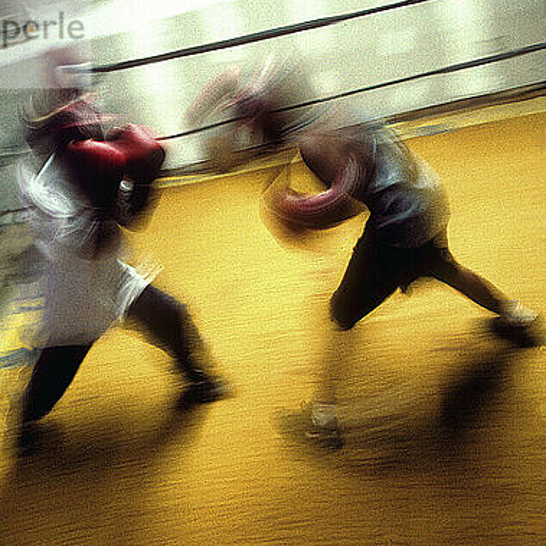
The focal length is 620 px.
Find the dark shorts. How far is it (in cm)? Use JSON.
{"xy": [385, 274], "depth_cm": 250.0}
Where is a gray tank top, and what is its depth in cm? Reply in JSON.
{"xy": [402, 193], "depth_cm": 235.9}
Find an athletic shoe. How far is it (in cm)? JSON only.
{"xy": [205, 391], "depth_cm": 301.5}
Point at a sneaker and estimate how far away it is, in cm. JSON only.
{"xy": [520, 326], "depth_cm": 279.7}
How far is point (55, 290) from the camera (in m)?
2.709
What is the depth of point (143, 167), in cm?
264.7
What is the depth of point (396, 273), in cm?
250.5
